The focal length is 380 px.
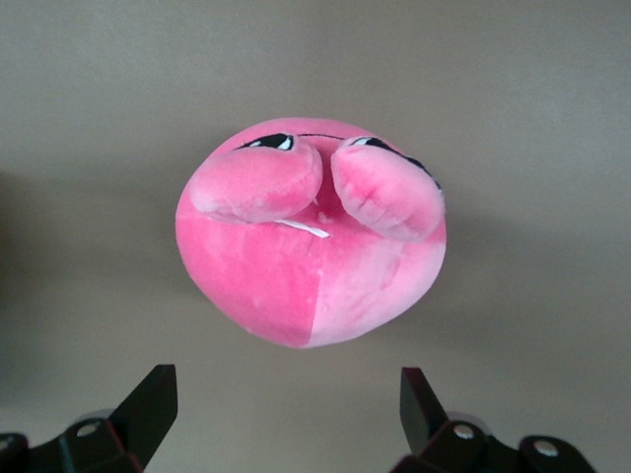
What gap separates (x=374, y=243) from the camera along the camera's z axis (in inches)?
8.05

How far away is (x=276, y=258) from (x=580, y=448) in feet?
1.356

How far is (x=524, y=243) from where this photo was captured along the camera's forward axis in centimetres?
34.3

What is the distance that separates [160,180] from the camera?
33.4cm

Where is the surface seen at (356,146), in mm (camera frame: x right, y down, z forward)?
(17, -41, 169)

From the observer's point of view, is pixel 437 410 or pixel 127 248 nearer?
pixel 437 410

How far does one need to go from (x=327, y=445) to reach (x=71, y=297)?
0.300m

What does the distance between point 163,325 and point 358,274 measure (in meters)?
0.246

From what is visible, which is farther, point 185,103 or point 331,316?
point 185,103

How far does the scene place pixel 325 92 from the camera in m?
0.313

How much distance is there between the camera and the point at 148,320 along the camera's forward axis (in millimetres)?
369

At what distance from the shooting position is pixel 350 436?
1.311ft

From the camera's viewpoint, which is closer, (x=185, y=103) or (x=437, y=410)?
(x=437, y=410)

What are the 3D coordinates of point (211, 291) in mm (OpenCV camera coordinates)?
(-68, 34, 242)

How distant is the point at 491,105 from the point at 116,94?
311 millimetres

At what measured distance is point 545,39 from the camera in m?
0.300

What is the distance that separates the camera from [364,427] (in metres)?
0.396

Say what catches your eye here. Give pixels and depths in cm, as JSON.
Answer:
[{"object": "toy", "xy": [306, 267], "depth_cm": 20.3}]
